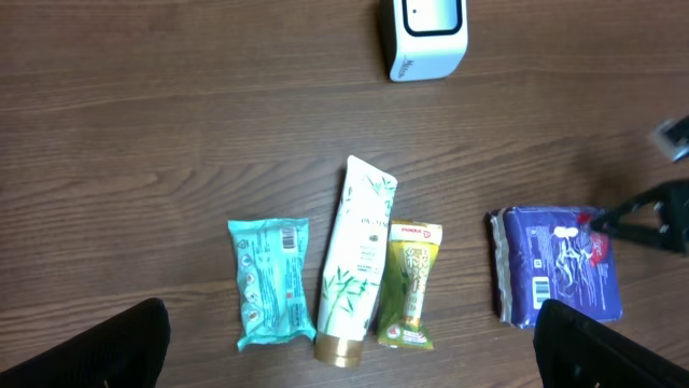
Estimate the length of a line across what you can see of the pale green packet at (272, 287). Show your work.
True size ≈ 12.8 cm
Edge pixels: (268, 218), (276, 343)
Size in pixels = √((276 − 268)² + (343 − 218)²) = 125 px
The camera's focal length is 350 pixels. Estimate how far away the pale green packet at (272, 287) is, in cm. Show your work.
Depth = focal length × true size ÷ size in pixels = 350 × 12.8 ÷ 125 = 35.8 cm
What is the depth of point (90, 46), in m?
0.40
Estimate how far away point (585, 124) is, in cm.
48.8
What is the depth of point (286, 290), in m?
0.35
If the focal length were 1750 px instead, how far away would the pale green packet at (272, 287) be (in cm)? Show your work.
Depth = focal length × true size ÷ size in pixels = 1750 × 12.8 ÷ 125 = 179.2 cm
